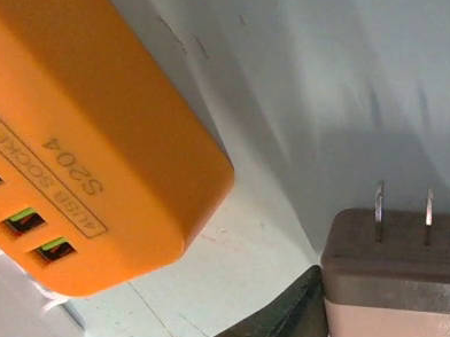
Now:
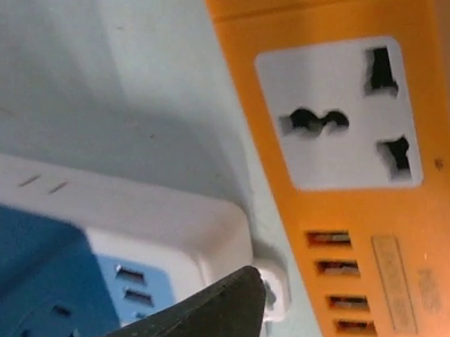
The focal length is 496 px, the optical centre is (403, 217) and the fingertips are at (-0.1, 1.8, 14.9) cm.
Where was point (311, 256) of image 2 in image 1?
out of view
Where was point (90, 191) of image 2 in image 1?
out of view
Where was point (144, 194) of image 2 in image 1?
out of view
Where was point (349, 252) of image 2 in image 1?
out of view
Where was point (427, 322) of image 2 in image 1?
[104, 210]
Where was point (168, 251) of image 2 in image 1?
out of view
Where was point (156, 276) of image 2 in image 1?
out of view
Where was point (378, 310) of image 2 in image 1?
[50, 215]
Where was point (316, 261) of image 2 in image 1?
out of view
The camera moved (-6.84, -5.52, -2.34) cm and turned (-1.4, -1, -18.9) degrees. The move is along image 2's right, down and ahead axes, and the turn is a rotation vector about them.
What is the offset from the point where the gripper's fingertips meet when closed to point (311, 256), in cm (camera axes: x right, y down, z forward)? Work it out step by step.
In image 1: out of view, so can't triangulate
Estimated depth ≈ 13.4 cm
Right of the camera = (x − centre x) × depth ÷ focal length = (311 − 403) × 13.4 ÷ 496 = -2.5 cm
Down from the camera = (y − centre y) × depth ÷ focal length = (256 − 217) × 13.4 ÷ 496 = 1.1 cm
From the fingertips = (right, down, depth) − fingertips = (-2.5, 1.1, 13.4) − (-0.1, 1.8, 14.9) = (-2.4, -0.7, -1.5) cm
If I closed now, would that point be between the fingertips? maybe
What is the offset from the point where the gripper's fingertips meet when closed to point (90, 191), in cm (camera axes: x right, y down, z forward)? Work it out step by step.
In image 1: out of view, so can't triangulate
Estimated depth ≈ 17.1 cm
Right of the camera = (x − centre x) × depth ÷ focal length = (90 − 403) × 17.1 ÷ 496 = -10.8 cm
Down from the camera = (y − centre y) × depth ÷ focal length = (191 − 217) × 17.1 ÷ 496 = -0.9 cm
From the fingertips = (right, down, depth) − fingertips = (-10.8, -0.9, 17.1) − (-0.1, 1.8, 14.9) = (-10.7, -2.7, 2.2) cm
If I closed now, would that point be between the fingertips? no
